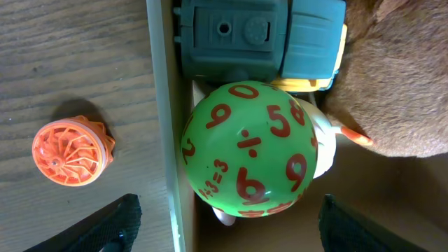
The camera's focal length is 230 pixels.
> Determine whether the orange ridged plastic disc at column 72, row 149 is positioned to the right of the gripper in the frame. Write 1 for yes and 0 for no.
0
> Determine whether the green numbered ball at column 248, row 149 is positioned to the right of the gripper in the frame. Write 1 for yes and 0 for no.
1
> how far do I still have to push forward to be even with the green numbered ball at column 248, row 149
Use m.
Approximately 0.007 m.
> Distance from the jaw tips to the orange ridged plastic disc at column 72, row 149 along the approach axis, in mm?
Approximately 67 mm.
